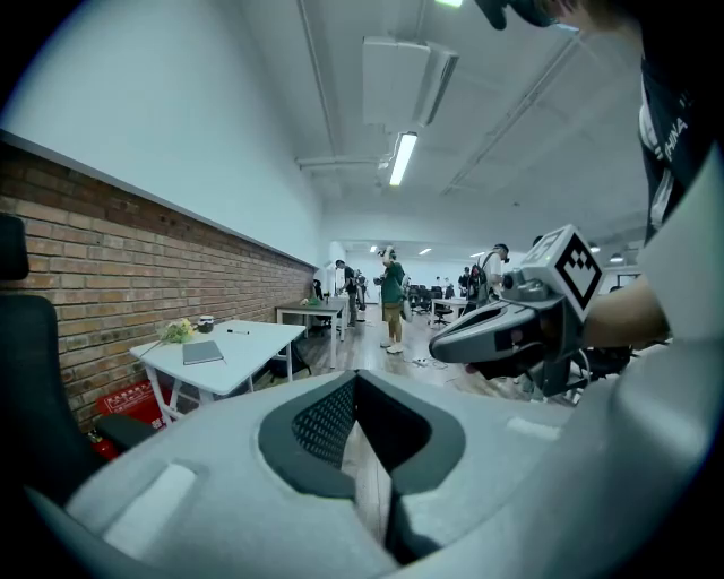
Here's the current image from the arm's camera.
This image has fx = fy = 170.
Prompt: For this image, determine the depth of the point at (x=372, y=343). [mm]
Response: 3028 mm

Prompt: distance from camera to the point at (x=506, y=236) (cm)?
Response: 347.3 cm

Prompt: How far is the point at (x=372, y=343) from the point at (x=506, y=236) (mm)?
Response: 4249 mm

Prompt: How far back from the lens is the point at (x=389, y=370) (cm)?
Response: 203.3 cm

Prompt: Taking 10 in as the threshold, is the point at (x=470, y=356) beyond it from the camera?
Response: no

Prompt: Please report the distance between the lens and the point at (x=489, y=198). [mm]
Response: 3473 mm

